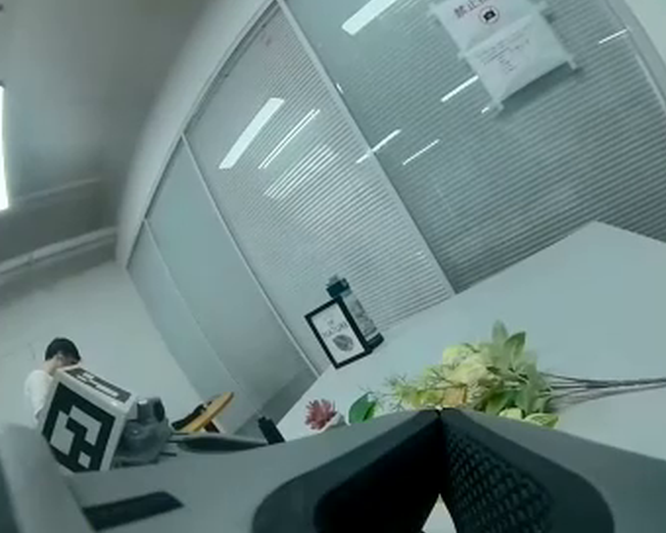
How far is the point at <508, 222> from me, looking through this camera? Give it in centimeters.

Depth: 96.9 cm.

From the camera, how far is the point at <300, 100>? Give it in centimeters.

The point at <300, 100> sits about 139.0 cm away.

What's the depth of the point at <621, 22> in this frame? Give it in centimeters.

Maybe 49.9 cm.

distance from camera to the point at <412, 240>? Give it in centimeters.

Around 123.3 cm.

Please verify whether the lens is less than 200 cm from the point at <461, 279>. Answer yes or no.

yes

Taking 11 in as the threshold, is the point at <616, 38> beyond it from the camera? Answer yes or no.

yes

